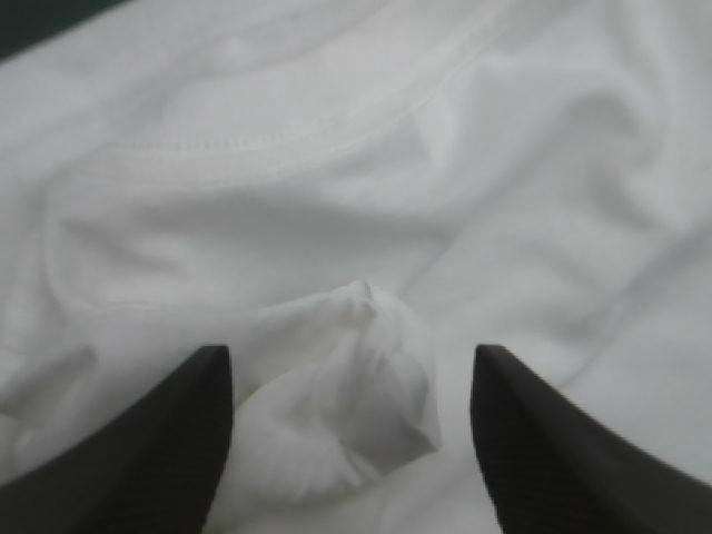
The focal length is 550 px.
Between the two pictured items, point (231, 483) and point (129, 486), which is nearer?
point (129, 486)

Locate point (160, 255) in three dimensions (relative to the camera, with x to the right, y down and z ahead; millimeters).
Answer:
(-55, 5, 159)

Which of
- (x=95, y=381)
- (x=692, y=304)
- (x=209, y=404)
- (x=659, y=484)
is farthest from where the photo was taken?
(x=692, y=304)

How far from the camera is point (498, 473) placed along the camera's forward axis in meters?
0.103

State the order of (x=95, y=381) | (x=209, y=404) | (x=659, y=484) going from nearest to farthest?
1. (x=659, y=484)
2. (x=209, y=404)
3. (x=95, y=381)

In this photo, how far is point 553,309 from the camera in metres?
0.179

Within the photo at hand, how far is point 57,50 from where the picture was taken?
0.498 ft

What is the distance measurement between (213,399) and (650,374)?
0.161 m

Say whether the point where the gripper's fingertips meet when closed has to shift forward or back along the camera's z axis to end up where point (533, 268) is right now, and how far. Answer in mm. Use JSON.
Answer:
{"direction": "forward", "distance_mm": 59}

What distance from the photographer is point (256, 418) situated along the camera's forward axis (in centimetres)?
14.6

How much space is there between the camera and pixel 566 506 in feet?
0.243

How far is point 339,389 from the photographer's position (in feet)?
0.487

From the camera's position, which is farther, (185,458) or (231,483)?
(231,483)

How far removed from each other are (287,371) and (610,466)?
0.096m

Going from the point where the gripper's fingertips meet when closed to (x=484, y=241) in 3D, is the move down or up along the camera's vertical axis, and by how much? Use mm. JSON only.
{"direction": "up", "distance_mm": 31}

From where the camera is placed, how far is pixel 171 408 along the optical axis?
88 millimetres

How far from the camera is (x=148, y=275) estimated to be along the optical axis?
159 mm

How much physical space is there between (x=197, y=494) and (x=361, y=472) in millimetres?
61

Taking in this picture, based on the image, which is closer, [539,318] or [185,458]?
[185,458]

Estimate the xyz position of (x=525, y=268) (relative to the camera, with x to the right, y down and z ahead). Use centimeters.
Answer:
(5.6, 0.9, 17.9)

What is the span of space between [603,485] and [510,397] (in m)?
0.028

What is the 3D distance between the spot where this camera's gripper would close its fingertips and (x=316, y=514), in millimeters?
57

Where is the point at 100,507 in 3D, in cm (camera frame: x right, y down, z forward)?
(-2.8, 3.0, 6.2)

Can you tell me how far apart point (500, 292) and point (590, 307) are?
0.099 feet

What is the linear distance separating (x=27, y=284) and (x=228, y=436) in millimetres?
82

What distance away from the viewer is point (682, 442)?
203 mm

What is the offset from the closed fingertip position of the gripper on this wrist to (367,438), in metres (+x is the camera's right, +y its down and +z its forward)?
(0.003, 0.021, 0.025)
